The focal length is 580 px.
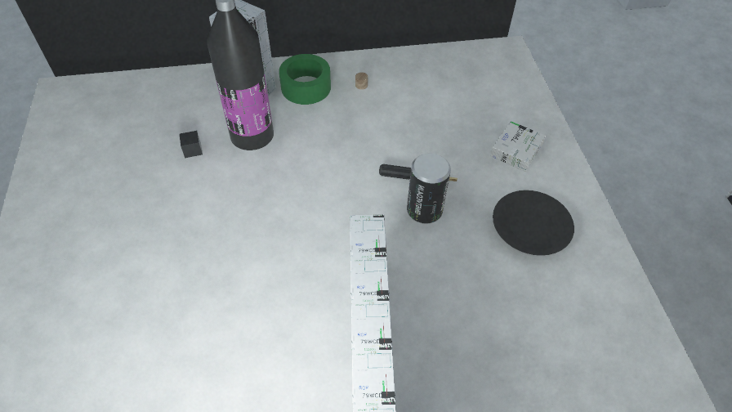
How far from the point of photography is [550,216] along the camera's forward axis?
1054 mm

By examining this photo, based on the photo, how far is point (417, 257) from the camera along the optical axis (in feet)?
3.289

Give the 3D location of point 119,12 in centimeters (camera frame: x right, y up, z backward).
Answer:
(-54.7, 42.9, -128.7)

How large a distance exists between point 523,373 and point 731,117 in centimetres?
175.0

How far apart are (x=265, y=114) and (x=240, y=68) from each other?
13.1 cm

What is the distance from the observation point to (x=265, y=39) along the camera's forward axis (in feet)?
3.771

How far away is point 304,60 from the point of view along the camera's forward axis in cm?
125.3

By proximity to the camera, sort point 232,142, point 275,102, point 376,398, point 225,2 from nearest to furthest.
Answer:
1. point 376,398
2. point 225,2
3. point 232,142
4. point 275,102

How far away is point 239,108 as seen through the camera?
1.061 meters

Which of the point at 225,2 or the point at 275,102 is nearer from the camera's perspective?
the point at 225,2

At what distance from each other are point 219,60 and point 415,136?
415mm

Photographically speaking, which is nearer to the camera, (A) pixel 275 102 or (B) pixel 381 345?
(B) pixel 381 345

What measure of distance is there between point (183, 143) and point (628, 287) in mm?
842

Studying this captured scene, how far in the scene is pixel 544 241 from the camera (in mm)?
1021

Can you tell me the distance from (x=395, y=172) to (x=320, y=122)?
213 millimetres

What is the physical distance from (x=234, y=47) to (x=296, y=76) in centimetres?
32.4

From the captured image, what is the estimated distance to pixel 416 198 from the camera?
996mm

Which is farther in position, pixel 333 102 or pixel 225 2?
pixel 333 102

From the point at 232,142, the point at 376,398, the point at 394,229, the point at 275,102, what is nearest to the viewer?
the point at 376,398

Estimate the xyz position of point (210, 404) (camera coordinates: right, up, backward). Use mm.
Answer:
(-226, -288, -844)

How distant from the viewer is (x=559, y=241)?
1012mm

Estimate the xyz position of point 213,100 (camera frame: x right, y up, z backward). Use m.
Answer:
(-0.325, 0.226, -1.237)

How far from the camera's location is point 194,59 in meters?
1.413
